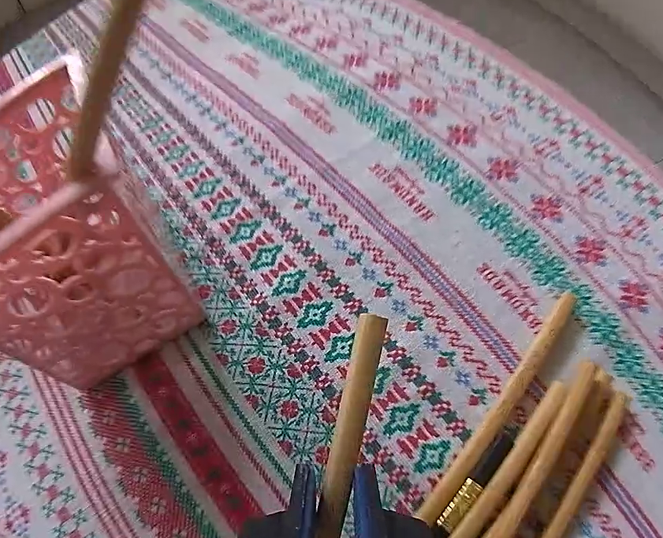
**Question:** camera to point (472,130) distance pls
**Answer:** 23.9 centimetres

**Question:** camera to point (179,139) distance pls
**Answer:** 25.3 centimetres

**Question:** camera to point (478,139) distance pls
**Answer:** 23.6 centimetres

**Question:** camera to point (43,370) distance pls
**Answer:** 15.8 centimetres

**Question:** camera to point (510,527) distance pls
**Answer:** 14.3 centimetres

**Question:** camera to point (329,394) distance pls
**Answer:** 17.7 centimetres

